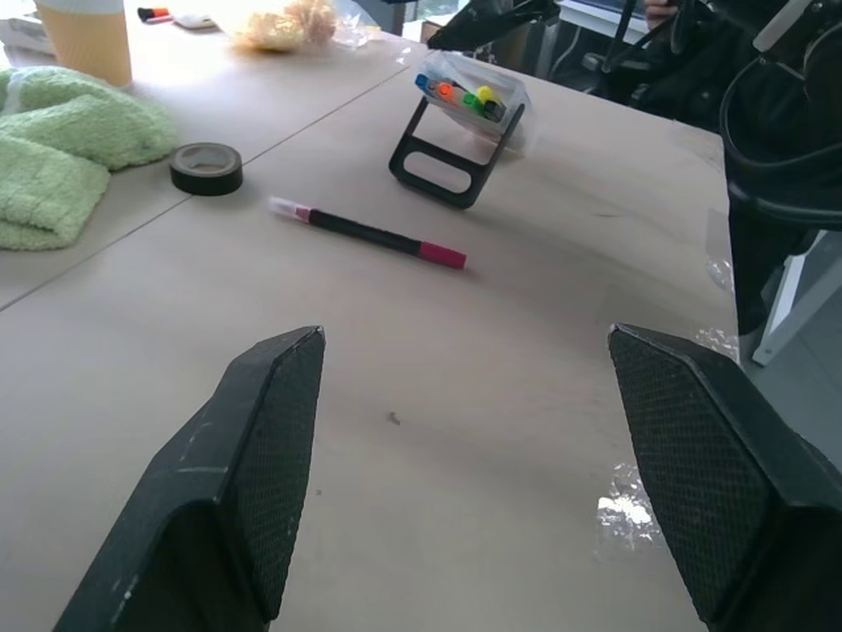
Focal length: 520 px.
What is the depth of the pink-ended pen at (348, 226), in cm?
37.0
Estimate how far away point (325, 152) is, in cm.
43.7
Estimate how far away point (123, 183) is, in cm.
36.1
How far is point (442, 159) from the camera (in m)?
0.401
